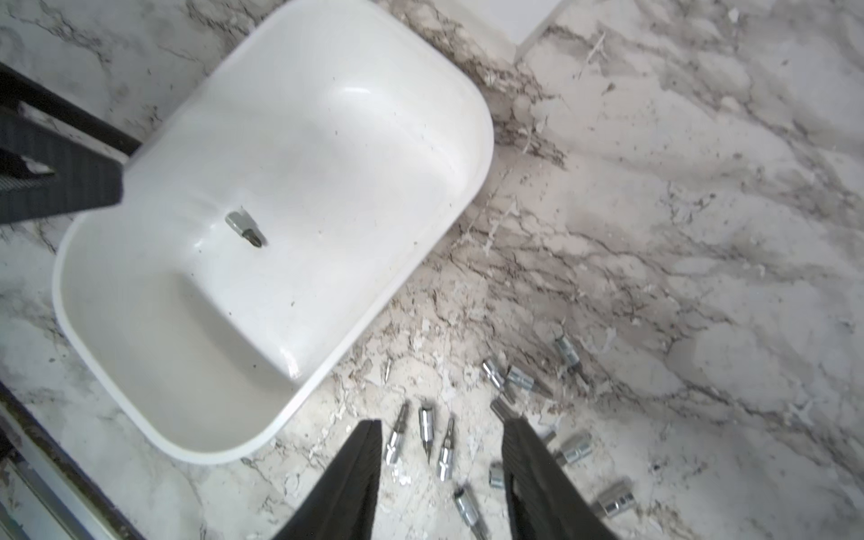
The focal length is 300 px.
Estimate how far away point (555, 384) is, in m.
0.208
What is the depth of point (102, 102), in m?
0.252
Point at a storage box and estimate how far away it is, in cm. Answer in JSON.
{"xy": [466, 140], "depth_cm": 20.3}
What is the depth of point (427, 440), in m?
0.200
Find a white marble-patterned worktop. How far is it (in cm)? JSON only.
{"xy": [700, 235], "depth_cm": 21.6}
